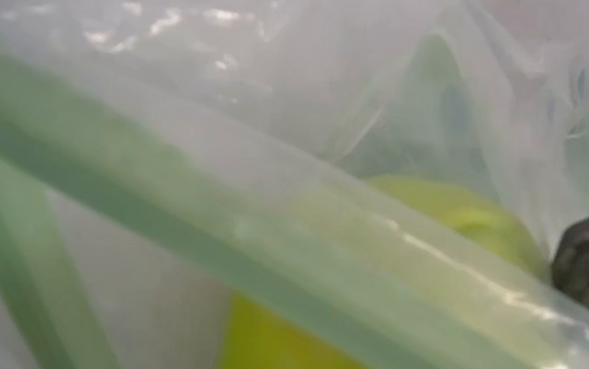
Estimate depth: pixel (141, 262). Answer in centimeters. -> 10.6cm
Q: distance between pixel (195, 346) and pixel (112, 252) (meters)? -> 0.027m
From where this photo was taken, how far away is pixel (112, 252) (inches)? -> 4.0in
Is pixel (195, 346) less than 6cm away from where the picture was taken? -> no
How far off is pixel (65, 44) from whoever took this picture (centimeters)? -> 10.6cm
